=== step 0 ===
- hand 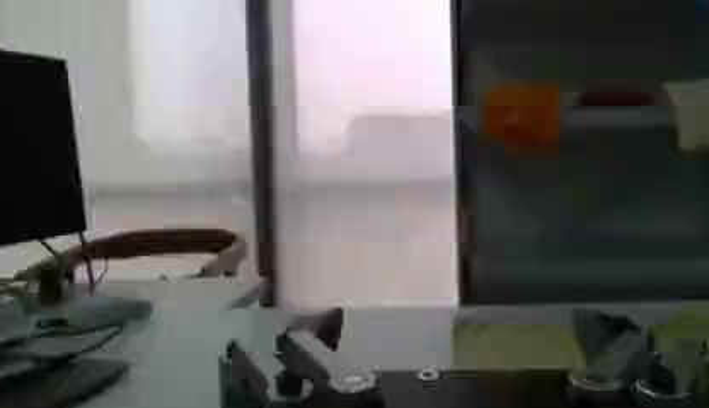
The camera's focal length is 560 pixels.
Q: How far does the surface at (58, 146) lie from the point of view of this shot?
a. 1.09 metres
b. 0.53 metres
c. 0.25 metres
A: a
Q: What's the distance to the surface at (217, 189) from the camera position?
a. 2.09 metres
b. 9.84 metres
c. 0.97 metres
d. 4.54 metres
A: a
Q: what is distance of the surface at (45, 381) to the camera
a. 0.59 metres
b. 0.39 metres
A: a
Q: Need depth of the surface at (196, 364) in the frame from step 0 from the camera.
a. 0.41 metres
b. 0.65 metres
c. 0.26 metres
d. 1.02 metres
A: b
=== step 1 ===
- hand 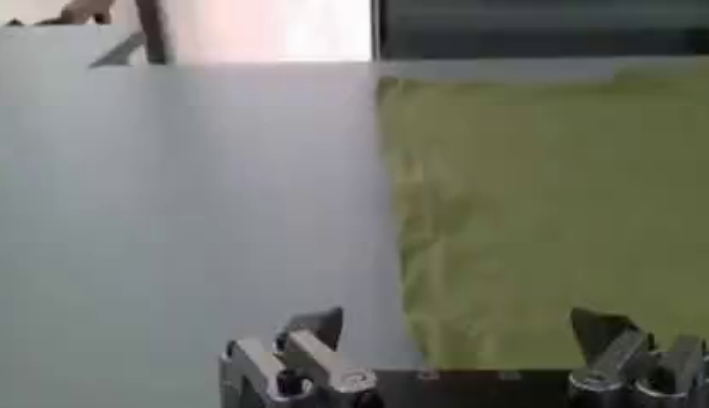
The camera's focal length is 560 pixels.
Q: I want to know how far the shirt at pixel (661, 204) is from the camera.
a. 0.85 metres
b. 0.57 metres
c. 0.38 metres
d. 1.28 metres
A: c
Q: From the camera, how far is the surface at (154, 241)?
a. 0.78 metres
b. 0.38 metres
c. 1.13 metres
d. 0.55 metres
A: b
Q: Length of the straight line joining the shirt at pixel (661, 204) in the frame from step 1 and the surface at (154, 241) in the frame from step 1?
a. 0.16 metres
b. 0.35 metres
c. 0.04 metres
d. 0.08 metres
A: b
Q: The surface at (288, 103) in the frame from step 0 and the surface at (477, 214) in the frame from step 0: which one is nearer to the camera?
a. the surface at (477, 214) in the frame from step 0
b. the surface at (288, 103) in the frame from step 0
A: a
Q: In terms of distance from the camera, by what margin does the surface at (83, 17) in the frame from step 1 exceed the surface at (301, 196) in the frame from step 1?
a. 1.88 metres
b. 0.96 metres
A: b
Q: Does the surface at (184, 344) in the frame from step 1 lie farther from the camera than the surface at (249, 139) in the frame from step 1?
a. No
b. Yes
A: a
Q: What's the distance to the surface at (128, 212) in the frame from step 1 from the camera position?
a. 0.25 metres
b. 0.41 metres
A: b
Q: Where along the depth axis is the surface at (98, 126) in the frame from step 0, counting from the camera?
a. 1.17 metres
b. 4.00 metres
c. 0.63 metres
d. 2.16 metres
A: d
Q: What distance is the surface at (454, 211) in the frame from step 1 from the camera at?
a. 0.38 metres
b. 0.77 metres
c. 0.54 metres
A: a
